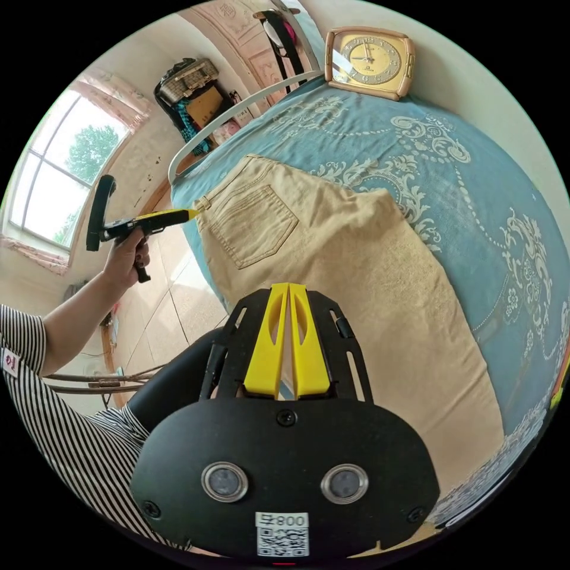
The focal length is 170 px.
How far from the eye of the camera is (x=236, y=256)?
25.9 cm

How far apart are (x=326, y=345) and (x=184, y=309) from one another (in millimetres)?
1213

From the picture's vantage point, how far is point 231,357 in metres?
0.068

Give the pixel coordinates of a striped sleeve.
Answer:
(22, 337)

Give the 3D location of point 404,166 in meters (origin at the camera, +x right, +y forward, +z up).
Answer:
(0.218, 0.212, 0.229)

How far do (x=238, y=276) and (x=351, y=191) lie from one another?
0.719 ft

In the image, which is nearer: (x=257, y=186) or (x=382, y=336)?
(x=382, y=336)

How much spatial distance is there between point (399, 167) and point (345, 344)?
34.0cm

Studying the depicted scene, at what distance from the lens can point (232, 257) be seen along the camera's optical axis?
26.0 cm

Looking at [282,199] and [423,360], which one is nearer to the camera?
[423,360]

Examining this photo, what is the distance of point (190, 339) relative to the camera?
3.151 feet

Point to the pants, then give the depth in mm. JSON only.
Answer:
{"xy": [356, 261], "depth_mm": 201}

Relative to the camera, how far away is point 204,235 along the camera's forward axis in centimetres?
28.5

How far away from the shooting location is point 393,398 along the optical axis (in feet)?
0.515

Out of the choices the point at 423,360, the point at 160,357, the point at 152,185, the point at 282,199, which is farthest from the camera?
the point at 152,185

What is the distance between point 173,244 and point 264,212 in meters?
1.416

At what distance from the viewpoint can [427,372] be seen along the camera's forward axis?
0.486 ft

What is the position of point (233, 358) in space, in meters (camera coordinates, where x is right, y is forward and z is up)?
(-0.024, 0.068, -0.030)

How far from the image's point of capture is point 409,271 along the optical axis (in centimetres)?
17.8
